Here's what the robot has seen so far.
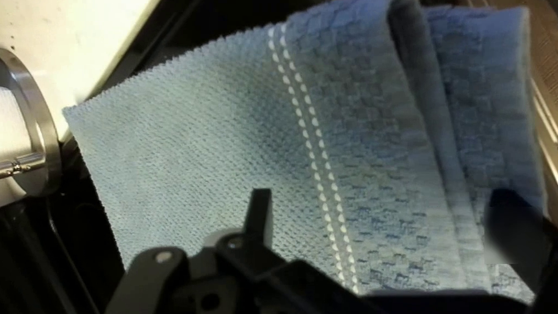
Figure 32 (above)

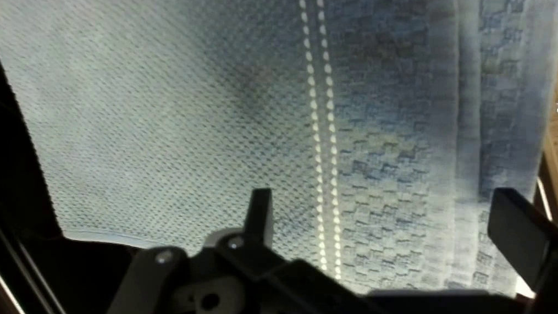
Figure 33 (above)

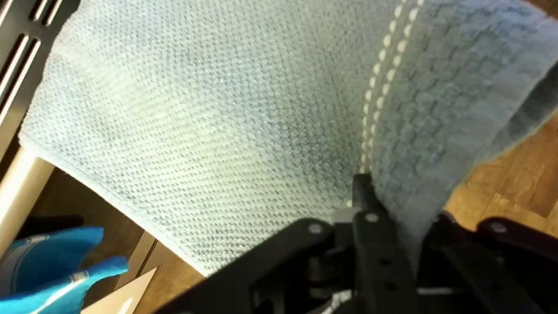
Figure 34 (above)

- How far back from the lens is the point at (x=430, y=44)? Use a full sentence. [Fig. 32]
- The distance from the camera to the point at (x=430, y=44) is 144 millimetres.
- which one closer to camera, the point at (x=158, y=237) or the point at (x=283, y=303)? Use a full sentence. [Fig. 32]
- Looking at the point at (x=158, y=237) and the point at (x=283, y=303), the camera sits closer to the point at (x=283, y=303).
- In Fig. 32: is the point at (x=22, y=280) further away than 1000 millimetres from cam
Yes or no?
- no
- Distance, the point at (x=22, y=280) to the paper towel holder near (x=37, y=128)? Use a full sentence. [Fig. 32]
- The direct distance between the point at (x=22, y=280) and the paper towel holder near (x=37, y=128) works out to 235 millimetres.
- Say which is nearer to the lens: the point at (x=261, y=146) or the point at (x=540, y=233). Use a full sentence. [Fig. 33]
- Of the two, the point at (x=261, y=146) and the point at (x=540, y=233), the one nearest the camera is the point at (x=540, y=233).
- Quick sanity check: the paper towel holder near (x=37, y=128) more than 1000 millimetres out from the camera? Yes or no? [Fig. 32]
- no
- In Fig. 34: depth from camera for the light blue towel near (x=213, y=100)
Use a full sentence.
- Seen from the camera, the light blue towel near (x=213, y=100) lies at a depth of 220 millimetres.
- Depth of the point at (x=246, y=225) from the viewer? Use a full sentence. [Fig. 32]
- The distance from the camera to the point at (x=246, y=225) is 128 millimetres.
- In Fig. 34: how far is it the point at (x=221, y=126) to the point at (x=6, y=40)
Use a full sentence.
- A straight line from the point at (x=221, y=126) to the point at (x=6, y=40) would be 231 millimetres long.
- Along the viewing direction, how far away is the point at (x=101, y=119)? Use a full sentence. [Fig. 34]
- Along the camera's viewing axis, the point at (x=101, y=119) is 271 millimetres out.
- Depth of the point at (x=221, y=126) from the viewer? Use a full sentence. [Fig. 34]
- Relative to the camera, the point at (x=221, y=126) sits at a depth of 219 millimetres.
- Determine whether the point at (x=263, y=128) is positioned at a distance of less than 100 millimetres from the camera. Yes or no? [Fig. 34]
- no
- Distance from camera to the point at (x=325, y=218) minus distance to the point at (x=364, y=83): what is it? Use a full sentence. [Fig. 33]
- Depth-wise, the point at (x=325, y=218) exceeds the point at (x=364, y=83) by 42 millimetres.
